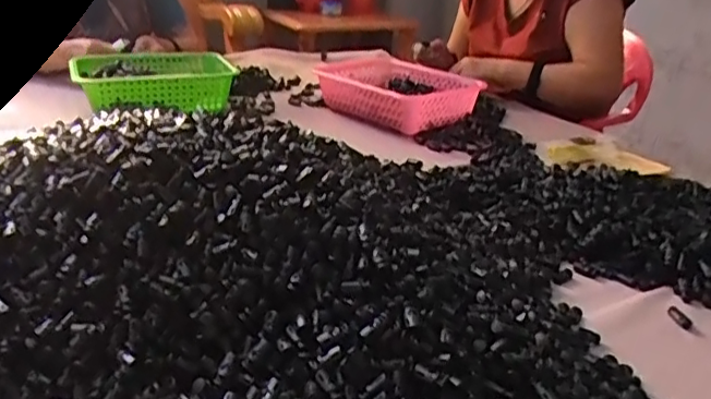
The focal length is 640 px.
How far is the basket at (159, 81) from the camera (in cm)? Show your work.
Endpoints: (69, 73), (238, 73)
Real span ≈ 32.7 cm
Span in pixels = 238 - 69 = 169 px
Depth = focal length × real span / span in pixels = 640 × 32.7 / 169 = 123.8 cm
